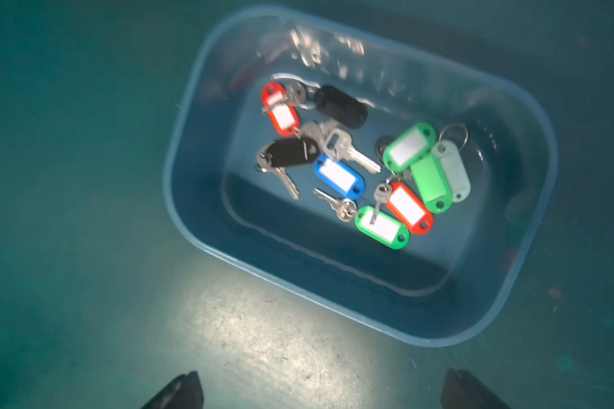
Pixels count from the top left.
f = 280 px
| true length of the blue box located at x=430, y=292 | 24.7 cm |
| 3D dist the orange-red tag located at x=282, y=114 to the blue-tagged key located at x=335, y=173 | 6.8 cm |
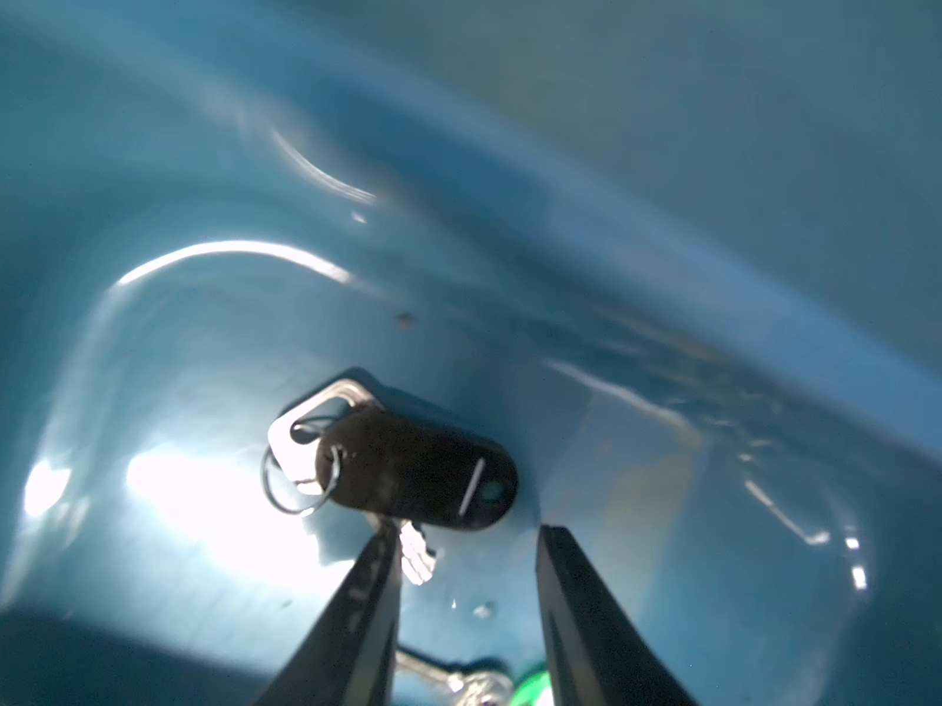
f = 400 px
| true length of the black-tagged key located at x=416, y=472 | 4.9 cm |
